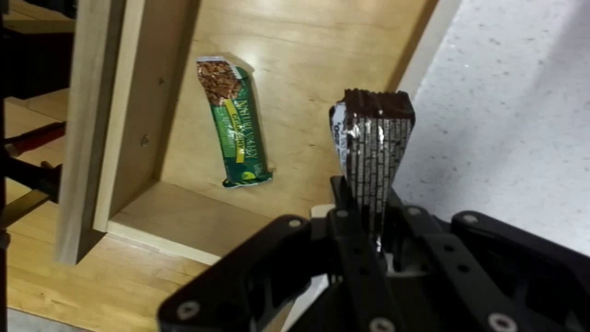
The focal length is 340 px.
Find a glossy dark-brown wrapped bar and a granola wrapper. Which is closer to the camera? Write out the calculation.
Glossy dark-brown wrapped bar: at (378, 143), depth ≈ 13.3 cm
Granola wrapper: at (239, 133), depth ≈ 33.4 cm
Comparison: 13.3 < 33.4
Answer: glossy dark-brown wrapped bar
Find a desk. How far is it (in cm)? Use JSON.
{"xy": [488, 119], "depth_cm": 18.8}
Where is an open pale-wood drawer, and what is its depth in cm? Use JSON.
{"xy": [295, 138], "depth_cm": 35.8}
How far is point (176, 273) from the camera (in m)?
1.332
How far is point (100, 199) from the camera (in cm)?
29.1
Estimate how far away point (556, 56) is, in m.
0.174
